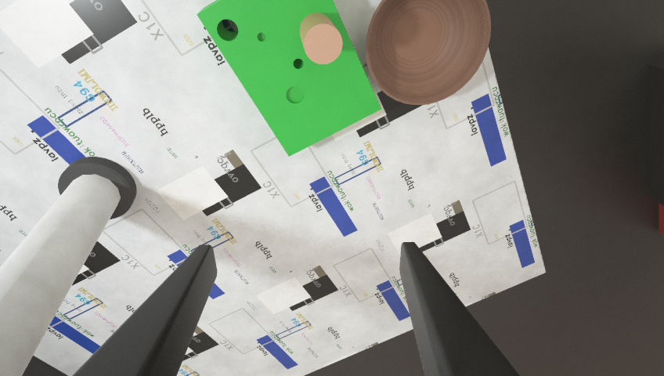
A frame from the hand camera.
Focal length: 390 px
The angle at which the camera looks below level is 57 degrees.
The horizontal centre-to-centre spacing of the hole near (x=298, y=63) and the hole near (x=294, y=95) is 0.036 m.
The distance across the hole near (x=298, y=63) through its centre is 0.011 m.
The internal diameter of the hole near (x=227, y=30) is 0.021 m.
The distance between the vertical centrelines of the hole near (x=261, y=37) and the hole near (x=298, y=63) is 0.047 m.
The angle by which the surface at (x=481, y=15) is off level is 70 degrees.
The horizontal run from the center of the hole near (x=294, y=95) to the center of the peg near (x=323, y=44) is 0.073 m.
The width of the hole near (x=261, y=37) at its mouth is 0.009 m.
